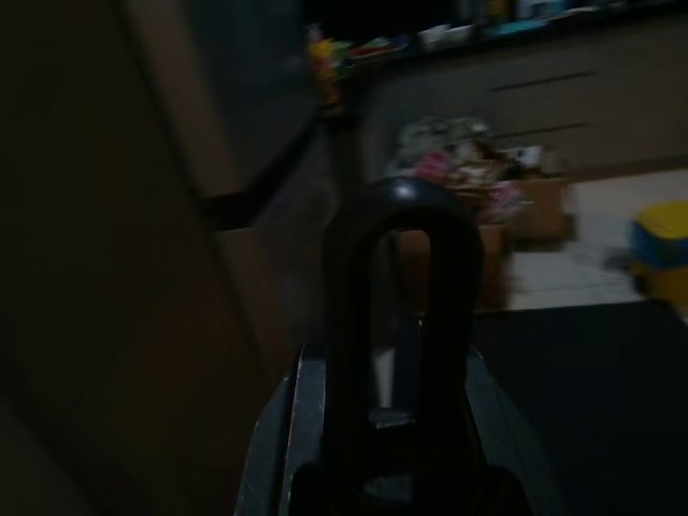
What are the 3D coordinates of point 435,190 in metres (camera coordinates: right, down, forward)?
(0.014, -0.010, 0.066)

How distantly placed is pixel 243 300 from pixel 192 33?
0.304 meters

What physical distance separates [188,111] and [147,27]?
7.9 centimetres

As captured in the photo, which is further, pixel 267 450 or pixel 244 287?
pixel 244 287

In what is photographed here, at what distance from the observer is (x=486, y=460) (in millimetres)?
66

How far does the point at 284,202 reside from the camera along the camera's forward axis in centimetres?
62.5

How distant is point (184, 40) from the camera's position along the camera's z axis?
401 mm

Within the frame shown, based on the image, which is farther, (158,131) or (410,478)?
(158,131)

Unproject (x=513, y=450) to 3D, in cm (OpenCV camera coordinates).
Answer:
(2.6, 3.0, 6.7)

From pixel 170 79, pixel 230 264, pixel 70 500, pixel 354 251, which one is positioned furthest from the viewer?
pixel 70 500

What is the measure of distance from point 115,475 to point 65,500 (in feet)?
0.394

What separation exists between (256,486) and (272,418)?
0.038 ft

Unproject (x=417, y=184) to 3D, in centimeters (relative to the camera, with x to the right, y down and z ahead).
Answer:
(1.1, -1.1, 6.5)

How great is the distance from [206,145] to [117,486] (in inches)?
29.57

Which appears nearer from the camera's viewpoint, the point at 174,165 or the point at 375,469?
the point at 375,469

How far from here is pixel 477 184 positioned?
1.469m

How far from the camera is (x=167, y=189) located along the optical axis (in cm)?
47.9

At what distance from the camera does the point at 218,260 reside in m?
0.524

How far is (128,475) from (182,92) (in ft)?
2.461

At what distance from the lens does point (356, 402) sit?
0.235 ft

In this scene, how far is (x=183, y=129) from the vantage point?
44.3 centimetres

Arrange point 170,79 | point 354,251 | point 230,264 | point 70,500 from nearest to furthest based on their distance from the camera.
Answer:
point 354,251
point 170,79
point 230,264
point 70,500

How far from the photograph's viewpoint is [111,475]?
830mm
